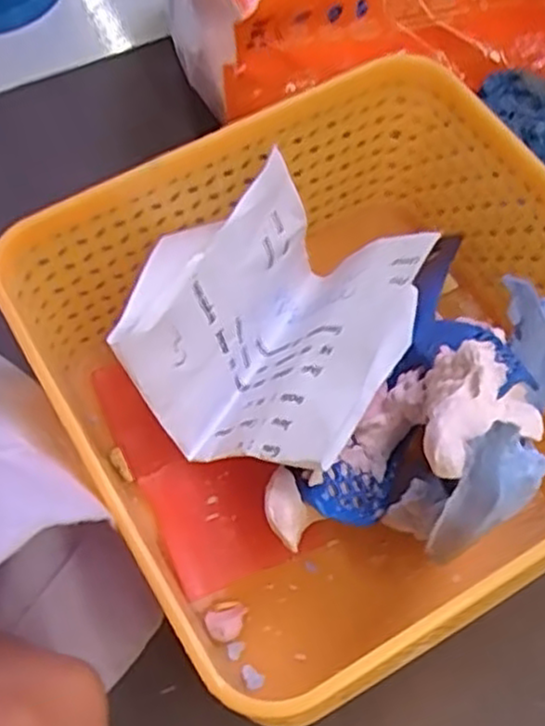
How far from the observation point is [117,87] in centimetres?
32.3

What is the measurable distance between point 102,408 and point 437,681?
122 mm

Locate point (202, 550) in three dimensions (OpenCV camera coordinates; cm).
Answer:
(-1.8, 5.0, 18.6)

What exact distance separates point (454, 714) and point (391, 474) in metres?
0.065

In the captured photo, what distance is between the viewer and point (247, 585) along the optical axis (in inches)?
7.31

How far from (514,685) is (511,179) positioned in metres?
0.133

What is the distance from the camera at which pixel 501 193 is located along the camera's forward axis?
0.201 m

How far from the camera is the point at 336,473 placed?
17.5cm

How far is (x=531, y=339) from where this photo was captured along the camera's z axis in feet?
0.597

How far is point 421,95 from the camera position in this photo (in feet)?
0.686

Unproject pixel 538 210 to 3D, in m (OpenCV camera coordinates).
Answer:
(0.068, -0.037, 0.189)

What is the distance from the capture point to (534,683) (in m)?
0.179

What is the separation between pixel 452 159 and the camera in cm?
21.5

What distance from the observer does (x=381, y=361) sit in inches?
6.98

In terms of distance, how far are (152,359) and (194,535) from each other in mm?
49

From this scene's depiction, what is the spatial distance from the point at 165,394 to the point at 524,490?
0.090 m

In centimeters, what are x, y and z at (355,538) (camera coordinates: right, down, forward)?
(2.3, 4.9, 19.3)

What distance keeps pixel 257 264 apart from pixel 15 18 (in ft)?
0.616
